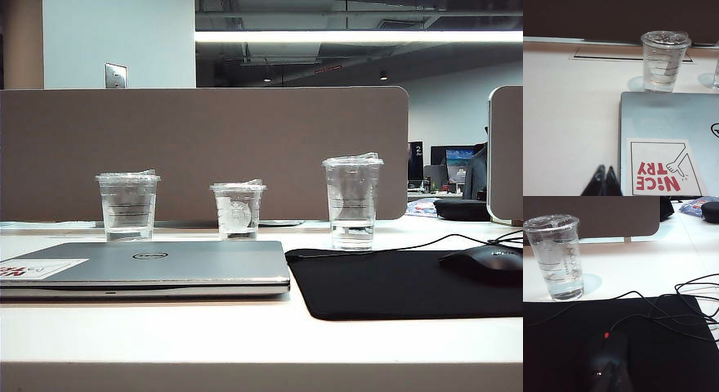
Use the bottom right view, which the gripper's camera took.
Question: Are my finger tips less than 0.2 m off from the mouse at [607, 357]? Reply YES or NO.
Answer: YES

